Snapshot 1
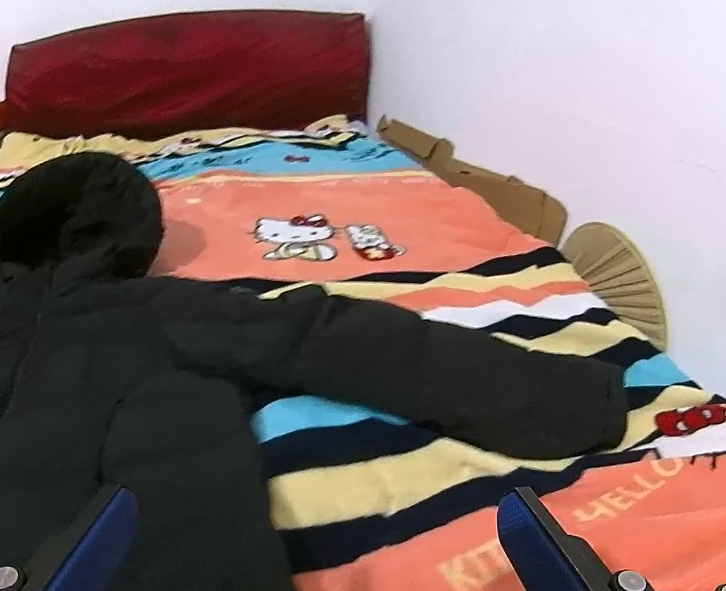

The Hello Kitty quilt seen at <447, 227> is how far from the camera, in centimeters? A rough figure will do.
The depth is 82 cm.
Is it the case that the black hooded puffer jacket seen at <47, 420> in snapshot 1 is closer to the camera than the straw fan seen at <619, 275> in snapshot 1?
yes
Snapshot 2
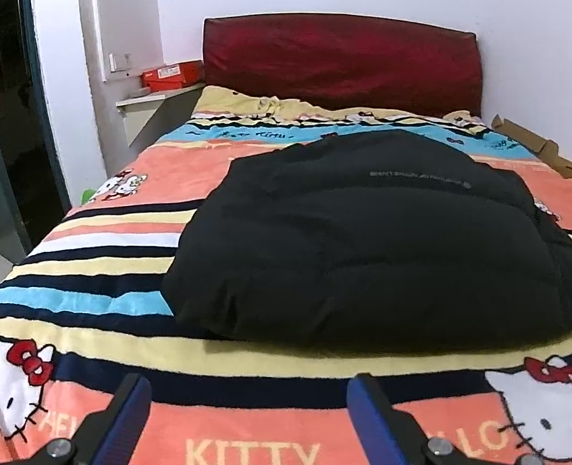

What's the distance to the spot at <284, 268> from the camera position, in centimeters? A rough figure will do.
That's 29 cm.
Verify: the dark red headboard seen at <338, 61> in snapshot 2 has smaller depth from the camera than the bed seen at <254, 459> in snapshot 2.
no
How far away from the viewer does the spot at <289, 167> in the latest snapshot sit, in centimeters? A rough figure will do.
Around 42 cm.
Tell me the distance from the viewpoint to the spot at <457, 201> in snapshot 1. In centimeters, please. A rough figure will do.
That's 91 cm.
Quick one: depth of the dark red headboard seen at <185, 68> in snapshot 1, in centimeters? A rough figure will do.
I'd say 136 cm.
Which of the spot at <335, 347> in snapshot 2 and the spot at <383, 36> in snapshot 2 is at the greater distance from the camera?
The spot at <383, 36> in snapshot 2 is the farther one.
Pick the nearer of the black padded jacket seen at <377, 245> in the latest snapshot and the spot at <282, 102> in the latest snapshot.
The black padded jacket seen at <377, 245> in the latest snapshot is closer.
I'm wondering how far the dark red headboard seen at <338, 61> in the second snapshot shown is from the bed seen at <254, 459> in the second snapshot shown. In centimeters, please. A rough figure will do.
Approximately 176 cm.
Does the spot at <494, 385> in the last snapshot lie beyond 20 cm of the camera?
yes
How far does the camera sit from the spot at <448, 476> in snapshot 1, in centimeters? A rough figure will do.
Approximately 31 cm.
